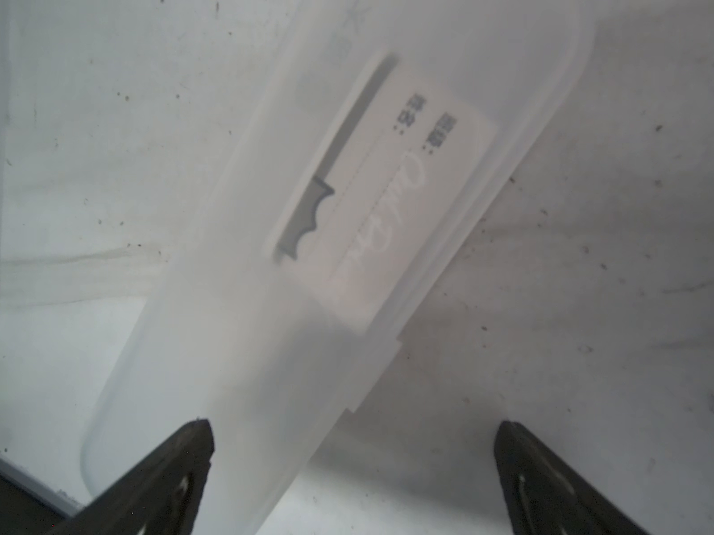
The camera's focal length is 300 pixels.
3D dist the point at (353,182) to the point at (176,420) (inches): 5
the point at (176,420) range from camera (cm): 12
